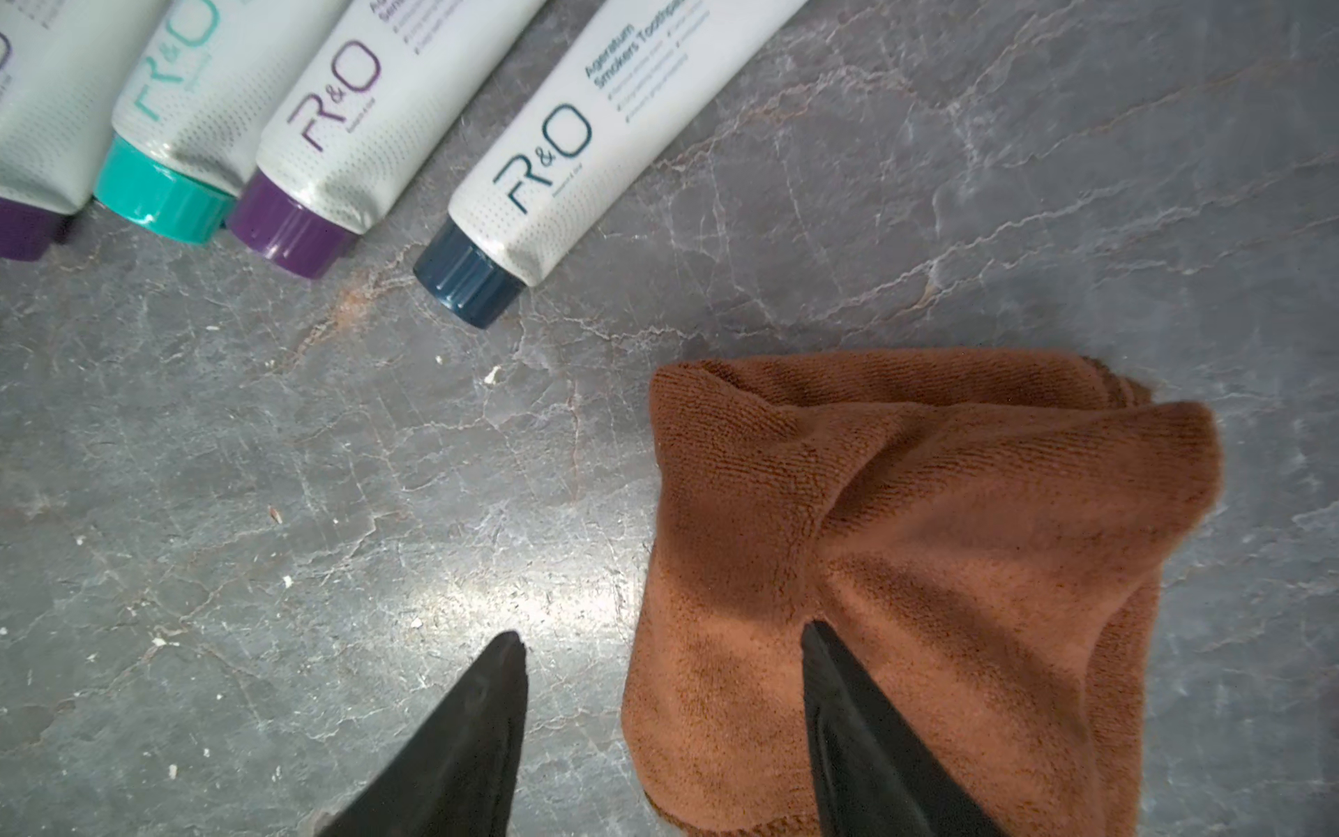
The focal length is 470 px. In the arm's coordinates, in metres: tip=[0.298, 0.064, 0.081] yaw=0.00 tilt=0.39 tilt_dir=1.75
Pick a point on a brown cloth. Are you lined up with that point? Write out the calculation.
Brown cloth: at (969, 573)
Spot straight below the gripper: (671, 602)
Offset right in the image ≈ 0.080 m
Offset up in the image ≈ 0.008 m
Image right, in the arm's axes = (cos(yaw), sin(yaw)) = (cos(0.00), sin(0.00)) = (1.000, 0.000)
Image up, in the arm's axes = (-sin(yaw), cos(yaw)) = (0.000, 1.000)
Move = offset right * image right + offset up * image up = 0.080 * (1.000, 0.000) + 0.008 * (0.000, 1.000) = (0.080, 0.008) m
New position = tip + move = (0.298, 0.064) + (0.080, 0.008) = (0.378, 0.072) m
Length of the move = sqrt(0.080^2 + 0.008^2) = 0.080 m
Lined up (within 0.02 m)? 0.080 >= 0.02, so no
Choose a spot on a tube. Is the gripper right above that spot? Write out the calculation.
Tube: at (406, 59)
Spot straight below the gripper: (671, 602)
Offset right in the image ≈ -0.077 m
Offset up in the image ≈ 0.139 m
Image right, in the arm's axes = (cos(yaw), sin(yaw)) = (cos(0.00), sin(0.00)) = (1.000, 0.000)
Image up, in the arm's axes = (-sin(yaw), cos(yaw)) = (0.000, 1.000)
Move = offset right * image right + offset up * image up = -0.077 * (1.000, 0.000) + 0.139 * (0.000, 1.000) = (-0.077, 0.139) m
New position = tip + move = (0.298, 0.064) + (-0.077, 0.139) = (0.221, 0.203) m
Length of the move = sqrt((-0.077)^2 + 0.139^2) = 0.159 m
Lined up (within 0.02 m)? 0.159 >= 0.02, so no
